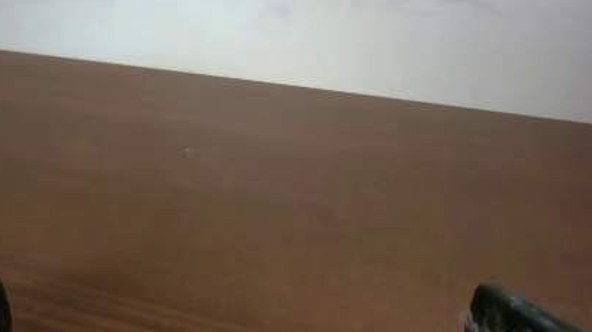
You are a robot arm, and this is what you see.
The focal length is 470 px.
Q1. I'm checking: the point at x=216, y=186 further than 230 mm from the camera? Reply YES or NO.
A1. YES

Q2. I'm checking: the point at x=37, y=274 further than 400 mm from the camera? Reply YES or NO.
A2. NO

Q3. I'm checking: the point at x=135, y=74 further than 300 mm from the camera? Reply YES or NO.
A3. YES

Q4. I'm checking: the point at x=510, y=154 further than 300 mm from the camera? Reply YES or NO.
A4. YES

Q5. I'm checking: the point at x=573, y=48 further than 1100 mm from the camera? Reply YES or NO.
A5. NO

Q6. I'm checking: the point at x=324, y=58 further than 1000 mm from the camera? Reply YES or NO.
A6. NO

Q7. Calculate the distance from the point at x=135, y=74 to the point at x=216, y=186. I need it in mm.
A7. about 278 mm

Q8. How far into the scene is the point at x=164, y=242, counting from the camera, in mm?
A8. about 356 mm

